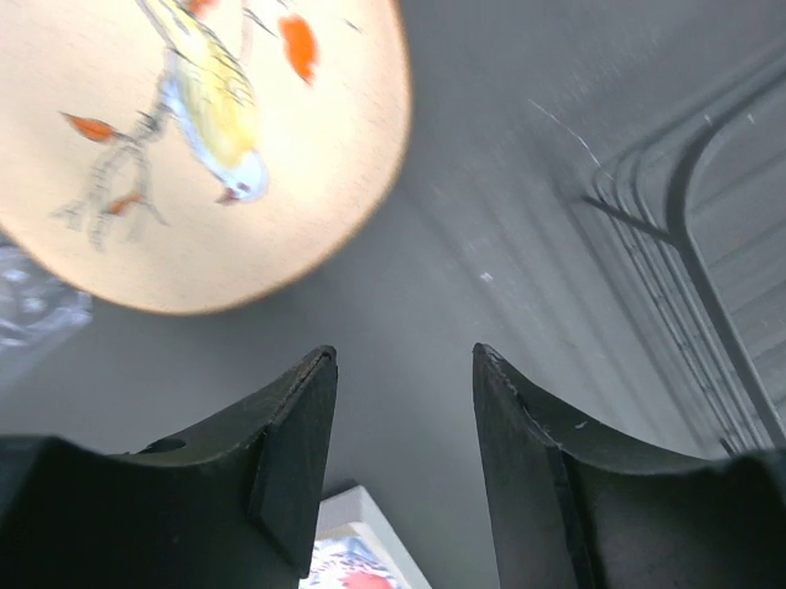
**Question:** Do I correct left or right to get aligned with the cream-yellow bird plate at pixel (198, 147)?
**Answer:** Left

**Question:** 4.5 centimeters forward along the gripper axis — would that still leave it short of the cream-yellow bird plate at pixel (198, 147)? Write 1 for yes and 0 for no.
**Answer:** 1

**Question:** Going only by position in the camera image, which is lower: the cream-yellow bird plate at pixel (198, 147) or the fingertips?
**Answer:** The fingertips

